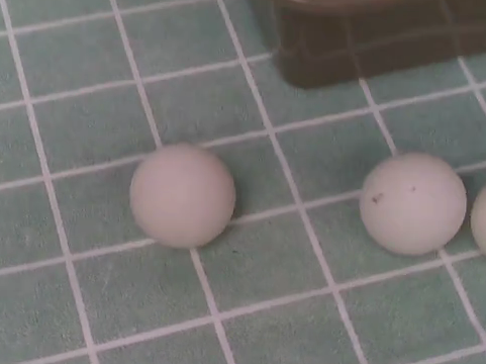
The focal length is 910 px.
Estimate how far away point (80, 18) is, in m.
0.41
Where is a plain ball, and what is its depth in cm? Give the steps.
Pixel: (182, 183)
Edges: (131, 189), (235, 203)
Apparent size = sqrt((235 - 131)^2 + (203 - 189)^2) = 105 px
Actual size: about 3.9 cm
Depth = focal length * actual size / apparent size = 910 * 3.9 / 105 = 33.8 cm
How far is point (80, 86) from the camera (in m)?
0.39
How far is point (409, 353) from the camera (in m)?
0.34
